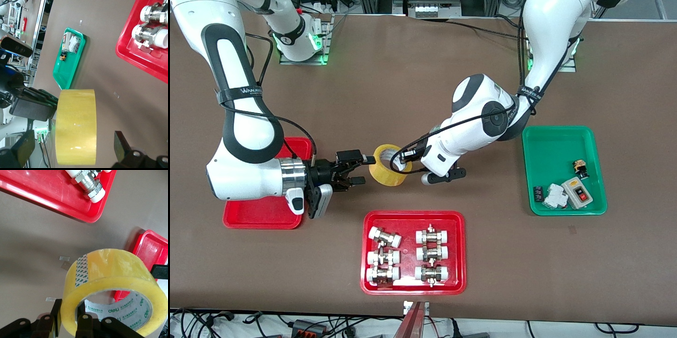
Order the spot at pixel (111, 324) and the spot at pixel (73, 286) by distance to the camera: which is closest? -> The closer one is the spot at pixel (111, 324).
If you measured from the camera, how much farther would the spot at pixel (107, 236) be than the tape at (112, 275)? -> Roughly 32.5 cm.
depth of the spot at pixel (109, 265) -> Roughly 13.0 cm from the viewpoint.
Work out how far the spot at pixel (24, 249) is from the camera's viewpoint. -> Around 31.2 cm.
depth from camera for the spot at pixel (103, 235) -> That's 43.2 cm.
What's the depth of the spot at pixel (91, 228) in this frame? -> Roughly 39.9 cm from the viewpoint.
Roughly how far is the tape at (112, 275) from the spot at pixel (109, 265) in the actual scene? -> I'd say 1.5 cm.
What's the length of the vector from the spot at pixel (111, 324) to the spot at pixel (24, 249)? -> The distance is about 27.1 cm.
